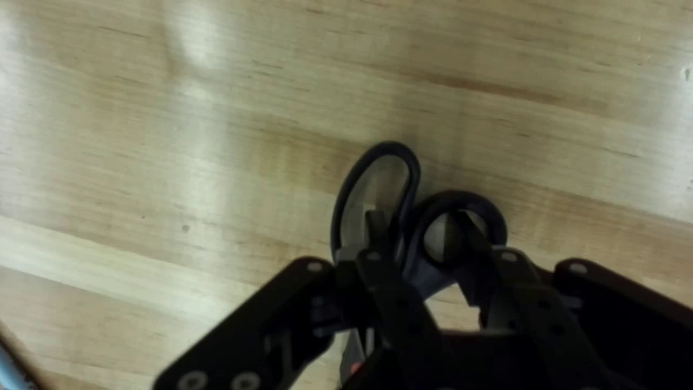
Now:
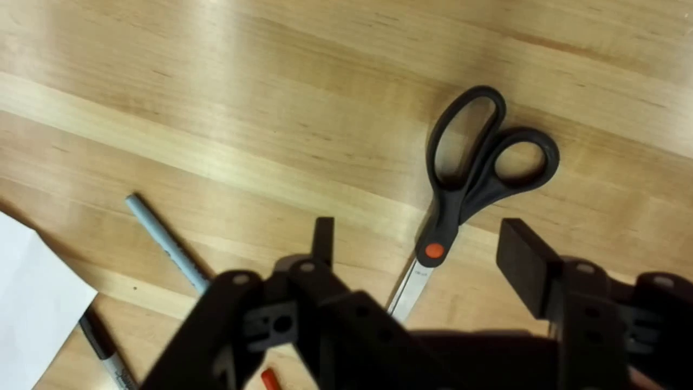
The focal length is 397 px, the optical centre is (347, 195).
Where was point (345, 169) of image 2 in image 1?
[234, 258]
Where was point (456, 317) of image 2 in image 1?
out of view
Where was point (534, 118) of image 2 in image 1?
[472, 181]
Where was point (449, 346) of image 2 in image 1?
on the gripper
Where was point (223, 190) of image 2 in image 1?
[78, 295]
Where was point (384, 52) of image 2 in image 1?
[267, 105]
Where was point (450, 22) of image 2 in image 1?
[344, 64]
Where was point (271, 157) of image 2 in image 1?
[137, 248]
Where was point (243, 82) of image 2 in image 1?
[94, 151]
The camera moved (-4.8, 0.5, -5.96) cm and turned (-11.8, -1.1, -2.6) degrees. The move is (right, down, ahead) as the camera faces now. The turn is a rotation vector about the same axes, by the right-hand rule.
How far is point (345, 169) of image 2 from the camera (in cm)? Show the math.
Same point in image 1: (234, 258)
Lens distortion: small
Without the rotation = (234, 258) rotated by (11.8, 1.1, 2.6) degrees = (242, 171)
Parallax in x = 242 - 345 = -103 px
Pixels from centre = 242 - 347 = -105 px
Depth = (focal length * move right - pixels from centre * move ahead) / parallax = (397 * (-4.8) - (-105) * (-5.96)) / (-103) = (-1905.6 - 625.8) / (-103) = -2531.4 / (-103) = 24.6 cm
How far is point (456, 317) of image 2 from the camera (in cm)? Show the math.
Same point in image 1: out of view, so can't triangulate
Depth by eye: about 28.5 cm
